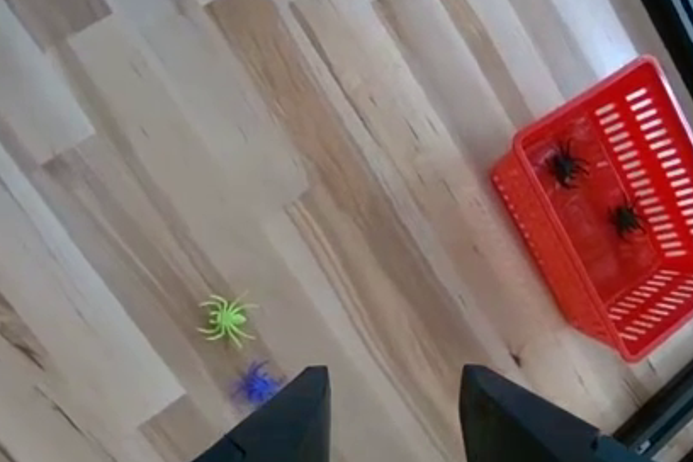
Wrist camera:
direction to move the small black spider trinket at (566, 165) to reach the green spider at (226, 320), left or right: left
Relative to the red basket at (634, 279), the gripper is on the left.
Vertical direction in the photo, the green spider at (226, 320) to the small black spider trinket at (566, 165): up.
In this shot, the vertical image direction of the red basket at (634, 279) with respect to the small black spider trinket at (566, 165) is down.
